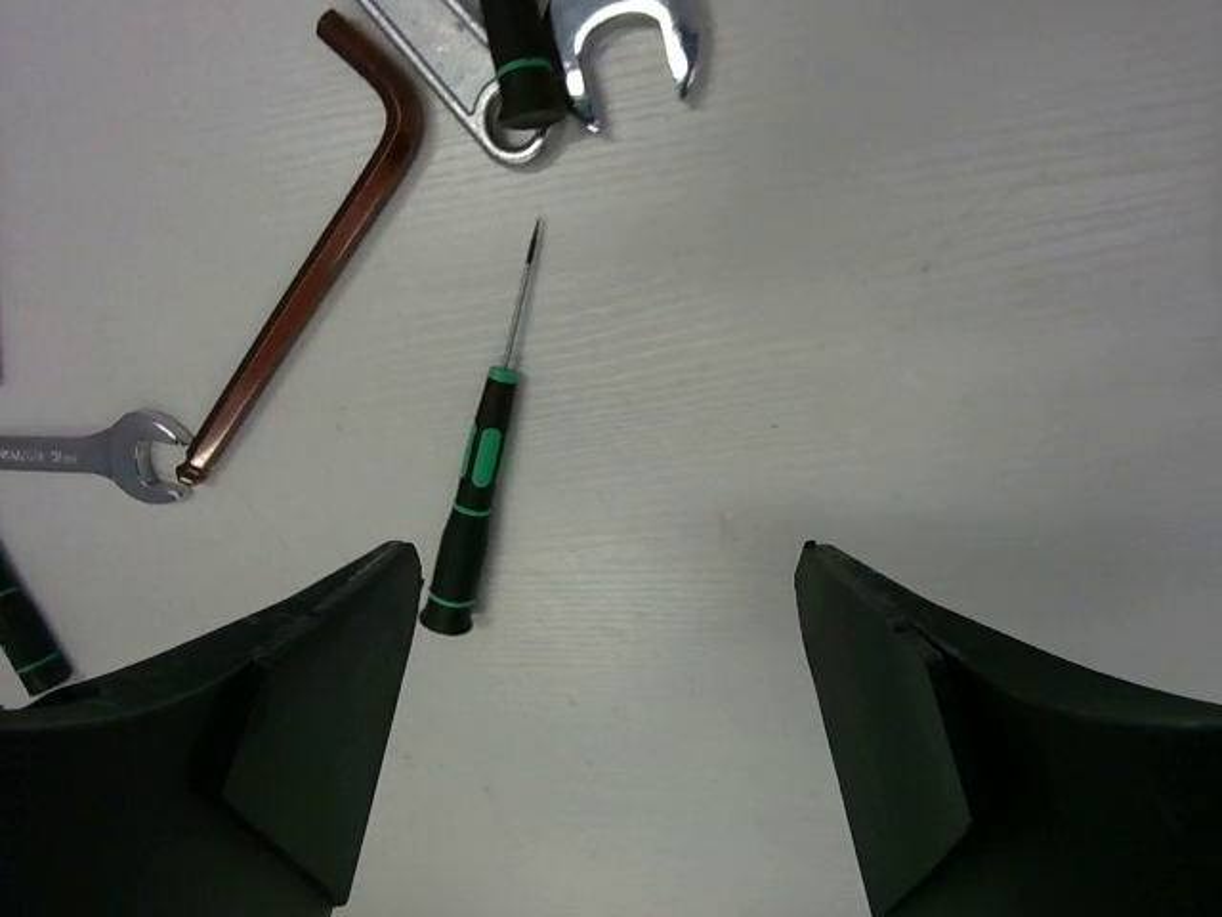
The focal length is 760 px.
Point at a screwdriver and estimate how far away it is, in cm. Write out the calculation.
Position in the image: (464, 539)
Edges: (443, 632), (538, 221)
Apparent span = sqrt((538 - 443)**2 + (632 - 221)**2) = 422 px
True span ~ 14.4 cm
Distance from the camera = focal length * true span / apparent span = 760 * 14.4 / 422 = 25.9 cm
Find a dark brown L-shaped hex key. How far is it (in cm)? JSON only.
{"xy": [371, 62], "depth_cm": 23.2}
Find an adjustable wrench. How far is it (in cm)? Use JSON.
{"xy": [440, 37], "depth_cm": 22.6}
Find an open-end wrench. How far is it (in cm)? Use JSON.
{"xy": [117, 453], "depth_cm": 30.0}
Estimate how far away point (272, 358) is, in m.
0.27
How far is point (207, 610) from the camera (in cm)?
31.4
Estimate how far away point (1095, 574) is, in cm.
22.3
